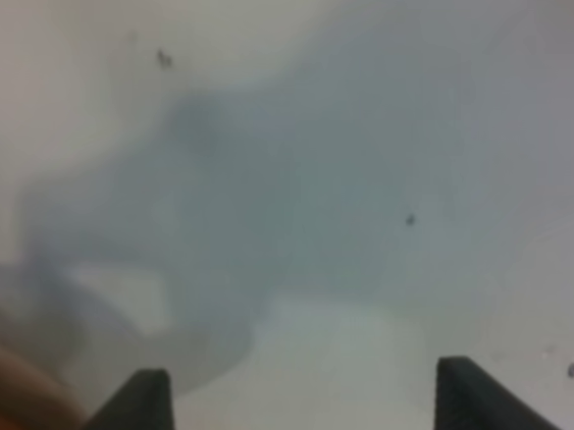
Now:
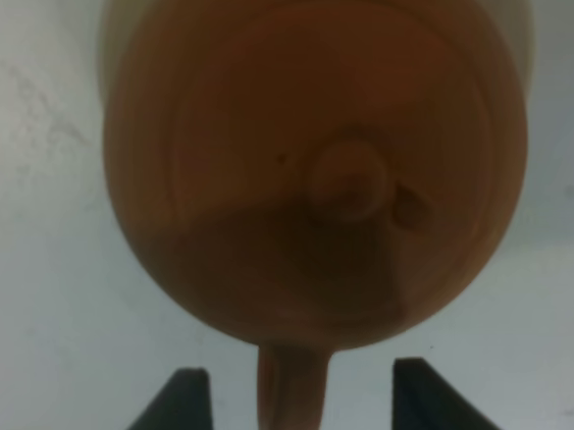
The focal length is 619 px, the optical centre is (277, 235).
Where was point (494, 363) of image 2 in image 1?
out of view
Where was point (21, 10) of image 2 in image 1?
out of view
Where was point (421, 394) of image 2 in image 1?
on the gripper
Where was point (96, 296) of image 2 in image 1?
out of view
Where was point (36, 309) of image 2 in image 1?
out of view
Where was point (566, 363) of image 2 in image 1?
out of view
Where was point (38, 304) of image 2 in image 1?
out of view
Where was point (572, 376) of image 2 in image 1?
out of view
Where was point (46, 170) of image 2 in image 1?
out of view
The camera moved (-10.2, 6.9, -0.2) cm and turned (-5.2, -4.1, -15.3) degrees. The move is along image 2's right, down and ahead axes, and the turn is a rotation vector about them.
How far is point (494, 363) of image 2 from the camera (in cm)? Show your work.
Same point in image 1: out of view, so can't triangulate
Depth by eye ≈ 20.7 cm
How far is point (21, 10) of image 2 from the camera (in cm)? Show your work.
Same point in image 1: out of view, so can't triangulate
Depth by eye ≈ 16.0 cm
